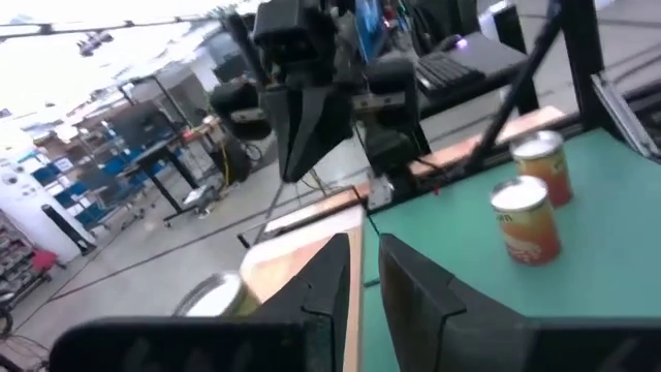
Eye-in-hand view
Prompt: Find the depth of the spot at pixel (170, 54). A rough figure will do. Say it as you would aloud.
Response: four hundred eighty-one centimetres

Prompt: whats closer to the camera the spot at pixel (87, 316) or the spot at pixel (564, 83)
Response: the spot at pixel (564, 83)

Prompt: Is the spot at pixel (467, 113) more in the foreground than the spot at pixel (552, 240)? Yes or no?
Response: no

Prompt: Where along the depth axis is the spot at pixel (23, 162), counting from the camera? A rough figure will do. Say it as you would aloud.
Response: four hundred sixty-nine centimetres

